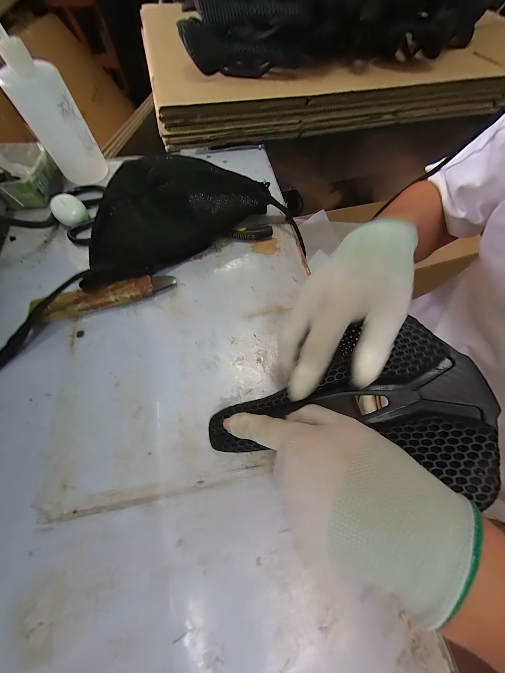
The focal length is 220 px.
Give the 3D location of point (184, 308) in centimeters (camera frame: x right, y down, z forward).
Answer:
(-9.5, -3.9, 30.9)

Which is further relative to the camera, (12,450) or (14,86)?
(14,86)

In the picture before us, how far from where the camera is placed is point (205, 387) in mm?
264

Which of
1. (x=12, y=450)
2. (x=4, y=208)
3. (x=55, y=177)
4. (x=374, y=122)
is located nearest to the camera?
(x=12, y=450)

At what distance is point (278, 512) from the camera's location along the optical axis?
0.696 feet

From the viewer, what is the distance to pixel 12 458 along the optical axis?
229 mm

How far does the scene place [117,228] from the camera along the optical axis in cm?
31.2

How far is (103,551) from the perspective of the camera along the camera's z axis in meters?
0.200

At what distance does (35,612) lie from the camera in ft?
0.597

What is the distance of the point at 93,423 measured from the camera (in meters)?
0.245

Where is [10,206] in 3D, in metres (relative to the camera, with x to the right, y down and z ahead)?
(-0.408, -0.219, 0.372)

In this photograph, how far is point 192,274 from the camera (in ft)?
1.097

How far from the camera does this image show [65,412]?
0.250m

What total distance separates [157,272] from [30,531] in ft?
1.019

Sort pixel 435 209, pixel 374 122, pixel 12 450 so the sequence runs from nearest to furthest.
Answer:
1. pixel 12 450
2. pixel 435 209
3. pixel 374 122

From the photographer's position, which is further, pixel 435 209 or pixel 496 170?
pixel 435 209

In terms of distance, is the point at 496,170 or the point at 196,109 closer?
the point at 496,170

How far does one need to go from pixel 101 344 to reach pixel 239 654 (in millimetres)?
323

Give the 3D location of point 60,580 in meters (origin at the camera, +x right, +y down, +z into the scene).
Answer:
(-0.166, 0.212, 0.192)

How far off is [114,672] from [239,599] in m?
0.101

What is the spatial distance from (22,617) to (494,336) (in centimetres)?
50.9

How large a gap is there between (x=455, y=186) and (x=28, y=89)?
1.887ft

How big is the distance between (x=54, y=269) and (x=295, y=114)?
1.762 feet
